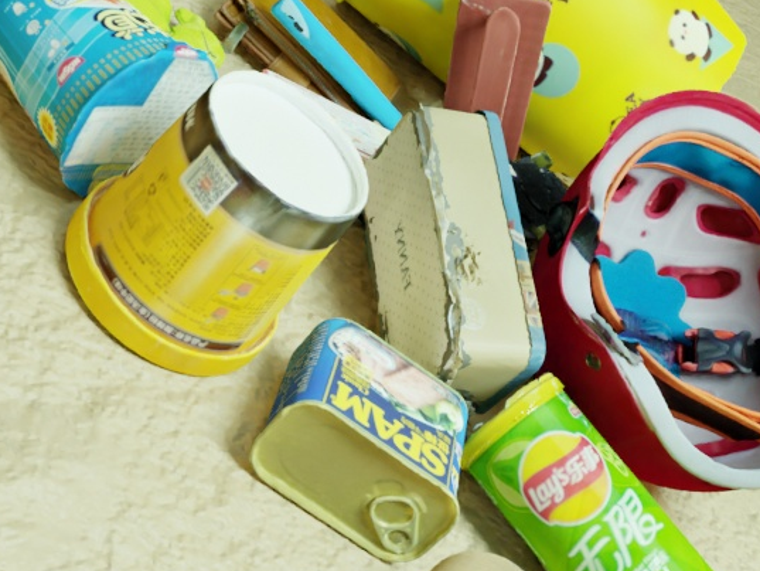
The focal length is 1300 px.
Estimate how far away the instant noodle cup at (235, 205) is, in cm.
64.2
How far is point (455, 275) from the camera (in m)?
0.714
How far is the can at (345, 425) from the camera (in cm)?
64.8
